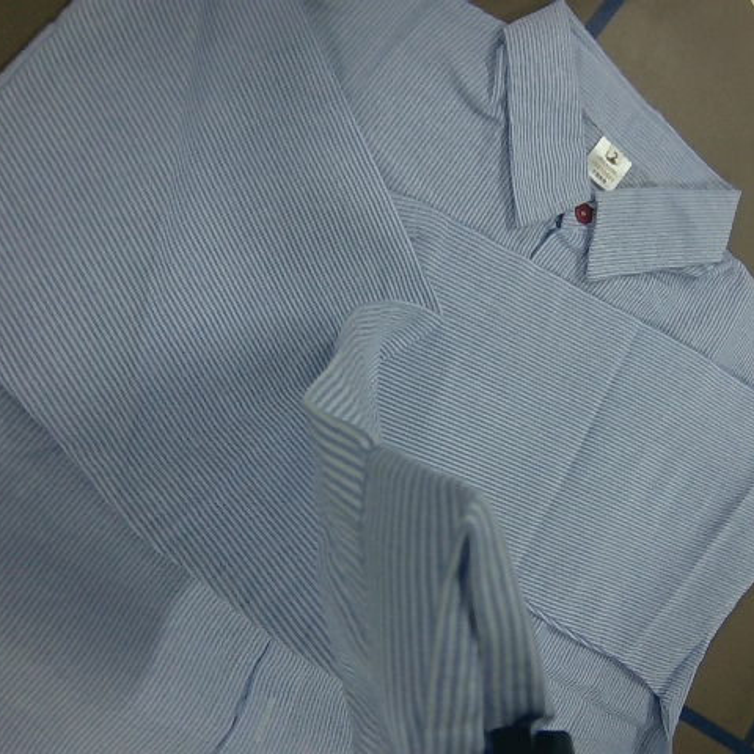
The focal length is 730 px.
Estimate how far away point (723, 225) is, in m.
0.466
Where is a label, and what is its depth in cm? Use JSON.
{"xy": [608, 164], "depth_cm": 43.3}
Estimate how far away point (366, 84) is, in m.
0.370
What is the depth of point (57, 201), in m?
0.318
